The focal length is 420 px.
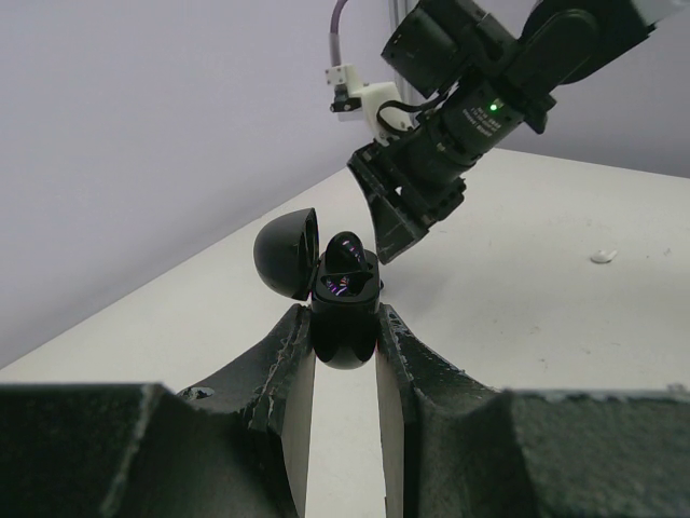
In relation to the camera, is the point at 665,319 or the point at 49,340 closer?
the point at 665,319

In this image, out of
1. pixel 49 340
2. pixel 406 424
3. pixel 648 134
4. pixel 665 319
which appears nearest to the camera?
pixel 406 424

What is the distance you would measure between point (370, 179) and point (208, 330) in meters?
0.27

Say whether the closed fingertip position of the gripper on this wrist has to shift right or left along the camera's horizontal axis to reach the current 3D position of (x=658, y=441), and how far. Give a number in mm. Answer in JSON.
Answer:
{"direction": "right", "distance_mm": 23}

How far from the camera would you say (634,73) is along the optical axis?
624mm

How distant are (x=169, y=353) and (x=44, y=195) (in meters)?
0.24

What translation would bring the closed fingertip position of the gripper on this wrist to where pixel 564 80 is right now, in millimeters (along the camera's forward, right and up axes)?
(128, 145, 139)

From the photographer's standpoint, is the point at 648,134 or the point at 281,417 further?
the point at 648,134

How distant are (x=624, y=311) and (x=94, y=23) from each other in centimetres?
66.3

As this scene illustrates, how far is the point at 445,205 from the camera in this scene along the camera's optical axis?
0.39 meters

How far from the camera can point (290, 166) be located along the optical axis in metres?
0.76

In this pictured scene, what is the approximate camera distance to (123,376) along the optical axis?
0.46 m

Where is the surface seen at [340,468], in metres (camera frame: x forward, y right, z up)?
(0.340, -0.004, -0.166)

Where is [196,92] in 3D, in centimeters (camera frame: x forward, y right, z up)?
(59.4, -21.0, 24.1)

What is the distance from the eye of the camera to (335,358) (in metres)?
0.13

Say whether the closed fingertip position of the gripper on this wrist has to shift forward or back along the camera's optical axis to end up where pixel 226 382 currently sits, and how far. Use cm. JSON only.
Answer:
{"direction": "back", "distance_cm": 6.9}

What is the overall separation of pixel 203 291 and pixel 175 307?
40 mm

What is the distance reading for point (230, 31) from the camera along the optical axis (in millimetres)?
600

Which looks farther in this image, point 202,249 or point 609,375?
point 202,249

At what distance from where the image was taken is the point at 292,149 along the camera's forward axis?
2.453 ft

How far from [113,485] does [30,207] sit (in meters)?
0.59

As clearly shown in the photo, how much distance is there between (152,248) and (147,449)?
64.2 cm

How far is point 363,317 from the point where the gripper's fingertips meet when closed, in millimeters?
30

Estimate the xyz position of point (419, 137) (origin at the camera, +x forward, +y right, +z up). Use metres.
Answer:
(0.359, 0.063, 0.107)

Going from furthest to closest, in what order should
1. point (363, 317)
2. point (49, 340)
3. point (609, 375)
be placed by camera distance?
point (49, 340) → point (609, 375) → point (363, 317)

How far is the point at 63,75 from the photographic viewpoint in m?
0.48

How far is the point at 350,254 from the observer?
131 millimetres
